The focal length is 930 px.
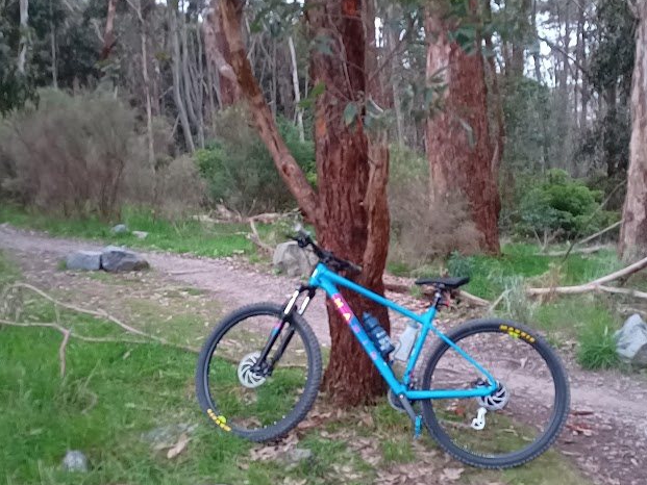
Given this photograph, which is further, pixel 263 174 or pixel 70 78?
pixel 70 78

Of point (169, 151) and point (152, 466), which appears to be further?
point (169, 151)

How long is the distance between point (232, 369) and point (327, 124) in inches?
66.9

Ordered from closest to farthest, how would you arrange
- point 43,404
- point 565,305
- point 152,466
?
point 152,466, point 43,404, point 565,305

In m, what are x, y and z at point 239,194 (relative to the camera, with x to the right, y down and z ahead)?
(-1.81, -1.02, 19.86)

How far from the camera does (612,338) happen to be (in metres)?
7.60

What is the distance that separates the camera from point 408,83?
5.00 m

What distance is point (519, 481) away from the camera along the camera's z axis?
475 cm

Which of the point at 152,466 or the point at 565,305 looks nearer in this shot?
the point at 152,466

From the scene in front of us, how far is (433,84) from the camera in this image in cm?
486

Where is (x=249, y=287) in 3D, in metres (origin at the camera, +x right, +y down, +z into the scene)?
(-0.88, 0.55, 11.03)

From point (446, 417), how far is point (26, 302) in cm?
473

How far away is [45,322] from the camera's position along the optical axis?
785 cm

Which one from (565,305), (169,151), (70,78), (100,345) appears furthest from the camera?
(70,78)

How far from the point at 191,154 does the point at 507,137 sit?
7.60 meters

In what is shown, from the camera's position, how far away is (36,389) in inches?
230

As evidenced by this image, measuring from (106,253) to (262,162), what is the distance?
7.87m

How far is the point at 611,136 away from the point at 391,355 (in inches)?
709

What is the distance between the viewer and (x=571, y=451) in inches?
207

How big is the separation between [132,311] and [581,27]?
83.6ft

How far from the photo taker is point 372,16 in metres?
5.55

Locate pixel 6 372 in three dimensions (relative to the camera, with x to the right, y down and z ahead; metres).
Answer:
(-2.14, 0.88, 6.22)

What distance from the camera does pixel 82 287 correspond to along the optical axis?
10.6m
